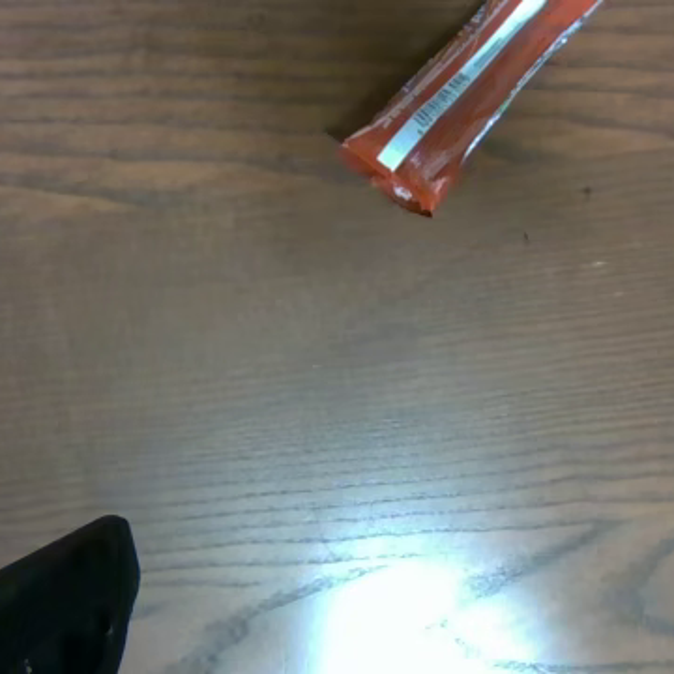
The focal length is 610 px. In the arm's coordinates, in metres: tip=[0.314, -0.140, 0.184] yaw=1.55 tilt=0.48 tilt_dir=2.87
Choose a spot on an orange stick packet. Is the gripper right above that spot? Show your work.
Orange stick packet: at (467, 94)
Going straight down, the gripper lands at: (366, 413)
Gap right in the image ≈ 0.041 m
Gap up in the image ≈ 0.142 m
Image right, in the arm's axes = (cos(yaw), sin(yaw)) = (cos(1.55), sin(1.55)) = (0.021, 1.000)
Image up, in the arm's axes = (-sin(yaw), cos(yaw)) = (-1.000, 0.021)
Move = gap right × image right + gap up × image up = 0.041 × (0.021, 1.000) + 0.142 × (-1.000, 0.021) = (-0.141, 0.044) m
Goal = tip + move = (0.314, -0.140) + (-0.141, 0.044) = (0.173, -0.096) m
Distance to move = √((-0.141)² + 0.044²) = 0.148 m
Lined up (within 0.02 m)? 0.148 ≥ 0.02, so no
